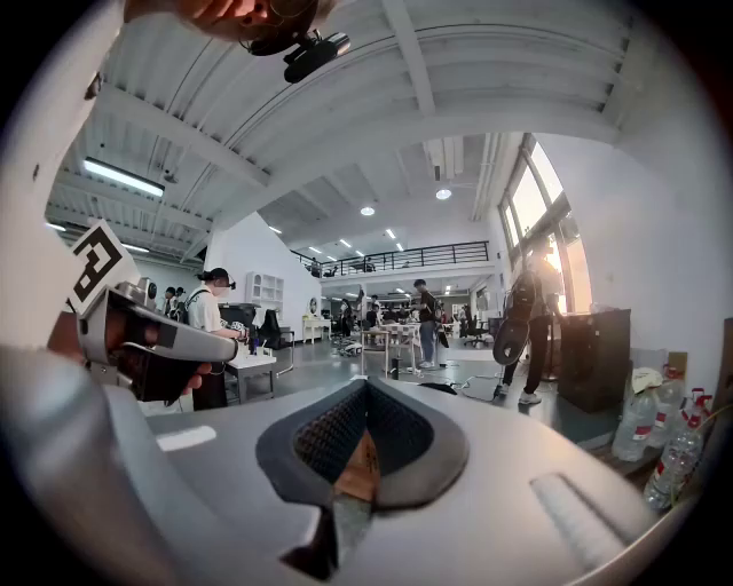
pixel (x=470, y=350) ↔ pixel (x=234, y=311) distance (m): 4.97
pixel (x=381, y=169) depth (m): 5.24
deeper of pixel (x=470, y=350) and pixel (x=296, y=309): pixel (x=296, y=309)
pixel (x=234, y=311) compared to pixel (x=509, y=211), nearer: pixel (x=234, y=311)
sensor-to-pixel (x=467, y=395) distance (m): 1.60
pixel (x=401, y=176) depth (m): 5.50
